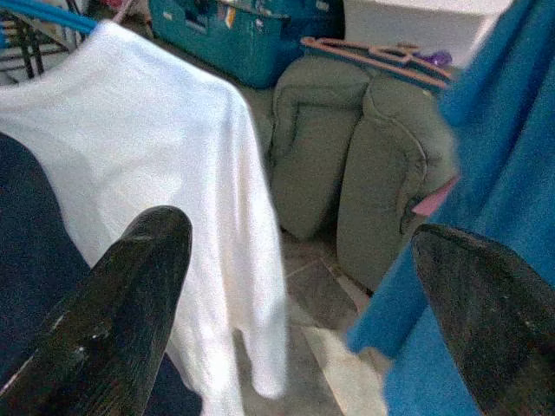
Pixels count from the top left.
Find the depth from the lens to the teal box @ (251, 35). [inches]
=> 38.6 in
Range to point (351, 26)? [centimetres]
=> 88.8 cm
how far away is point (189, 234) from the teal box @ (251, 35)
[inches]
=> 39.6 in
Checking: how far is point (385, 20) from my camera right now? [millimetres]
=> 863 mm
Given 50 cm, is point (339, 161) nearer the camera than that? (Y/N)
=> N
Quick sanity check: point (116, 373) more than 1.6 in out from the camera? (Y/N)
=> Y
